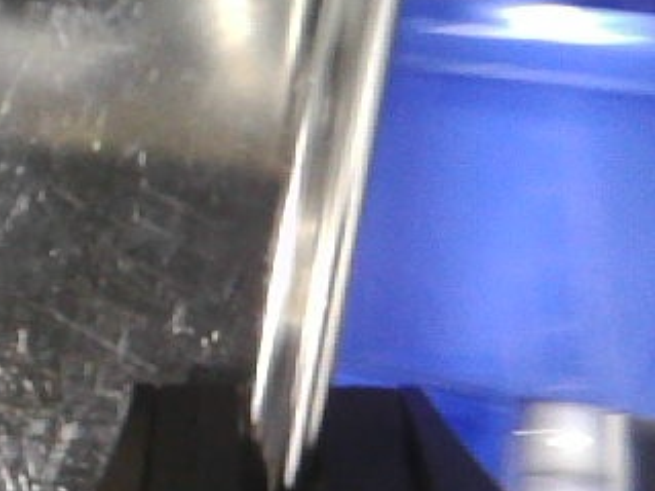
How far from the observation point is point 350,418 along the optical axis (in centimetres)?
11.0

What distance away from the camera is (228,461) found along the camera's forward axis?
0.329ft

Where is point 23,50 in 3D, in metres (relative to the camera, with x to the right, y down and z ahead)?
(-0.048, -0.031, 0.156)

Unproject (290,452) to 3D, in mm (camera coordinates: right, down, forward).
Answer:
(-4, 22, 108)

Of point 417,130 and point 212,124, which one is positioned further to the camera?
point 417,130

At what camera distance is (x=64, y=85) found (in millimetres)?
155

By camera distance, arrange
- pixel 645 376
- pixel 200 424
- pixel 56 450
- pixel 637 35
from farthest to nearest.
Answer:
pixel 645 376 > pixel 637 35 > pixel 56 450 > pixel 200 424

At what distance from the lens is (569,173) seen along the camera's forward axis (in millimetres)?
303

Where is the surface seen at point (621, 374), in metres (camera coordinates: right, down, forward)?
(0.101, 0.044, 0.364)

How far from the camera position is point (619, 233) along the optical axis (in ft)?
1.03

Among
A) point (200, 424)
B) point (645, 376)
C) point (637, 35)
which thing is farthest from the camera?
point (645, 376)

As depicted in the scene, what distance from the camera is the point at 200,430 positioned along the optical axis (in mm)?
106

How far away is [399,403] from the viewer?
112 millimetres

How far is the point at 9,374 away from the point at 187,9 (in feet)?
0.20

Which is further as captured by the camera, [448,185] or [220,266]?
[448,185]

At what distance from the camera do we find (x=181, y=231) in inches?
5.87

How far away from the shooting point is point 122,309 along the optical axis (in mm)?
147

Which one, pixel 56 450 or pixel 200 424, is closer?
pixel 200 424

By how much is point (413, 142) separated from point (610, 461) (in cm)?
16.0

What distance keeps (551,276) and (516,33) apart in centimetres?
10.6

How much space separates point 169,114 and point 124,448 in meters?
0.06

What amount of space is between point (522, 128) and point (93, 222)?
171 millimetres

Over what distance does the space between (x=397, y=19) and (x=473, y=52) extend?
0.11 m
